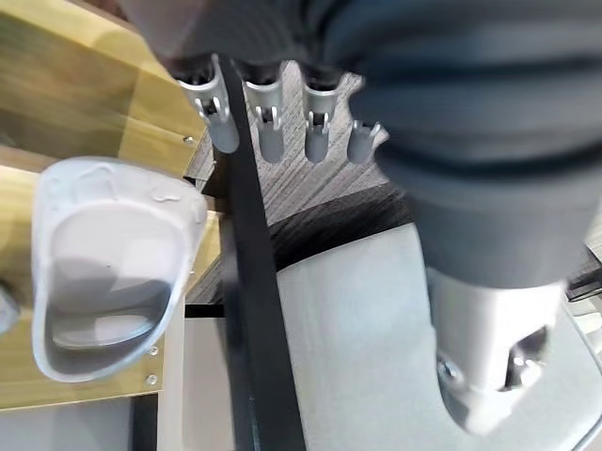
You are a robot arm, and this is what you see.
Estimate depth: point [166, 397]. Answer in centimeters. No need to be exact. 44 centimeters
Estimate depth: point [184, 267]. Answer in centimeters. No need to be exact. 22 centimeters
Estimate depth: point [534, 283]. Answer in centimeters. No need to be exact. 7 centimeters
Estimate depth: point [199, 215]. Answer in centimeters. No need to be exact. 21 centimeters
